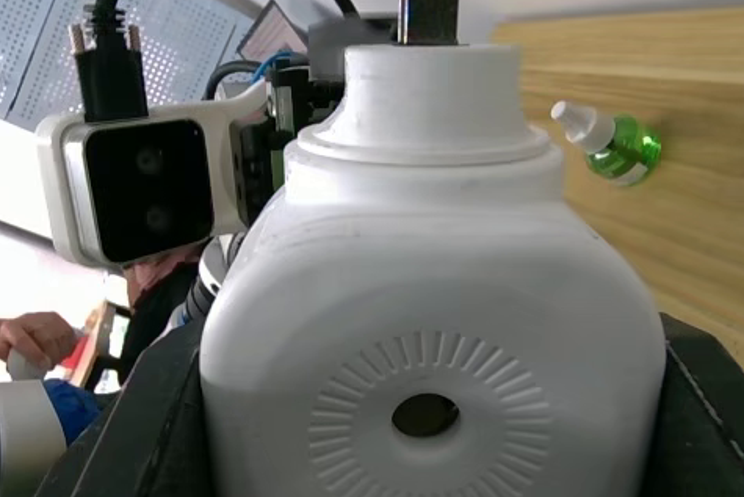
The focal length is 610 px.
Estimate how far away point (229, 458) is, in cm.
7.5
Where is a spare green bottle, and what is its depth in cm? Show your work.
Position in the image: (610, 143)
Endpoints: (553, 108), (652, 169)
Apparent size = √((652 − 553)² + (169 − 108)²) = 116 px
Actual size ≈ 7.9 cm
Depth = focal length × actual size ÷ apparent size = 610 × 7.9 ÷ 116 = 41.5 cm
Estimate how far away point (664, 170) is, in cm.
39.5
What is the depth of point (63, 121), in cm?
16.7
